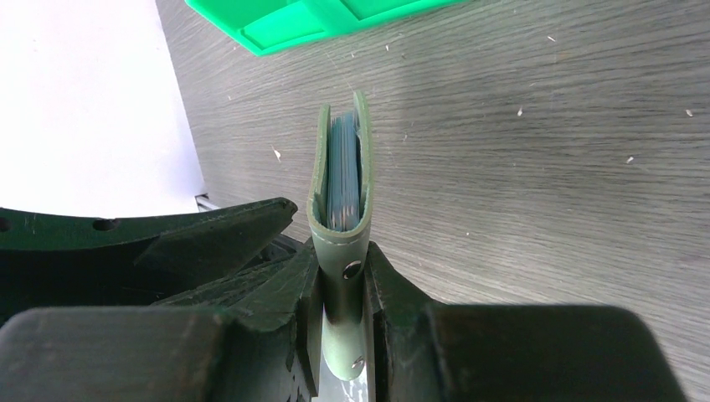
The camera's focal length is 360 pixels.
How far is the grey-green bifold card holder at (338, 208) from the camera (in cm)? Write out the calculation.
Actual size ≈ 1.5 cm
Edges: (312, 234), (368, 236)
Size in the image = √((368 − 312)² + (236 − 234)²) = 56 px
Distance = focal length × actual size / size in the image = 360 × 1.5 / 56 = 9.6 cm
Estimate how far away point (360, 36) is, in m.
0.239
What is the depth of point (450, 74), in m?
0.195
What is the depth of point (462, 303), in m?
0.239
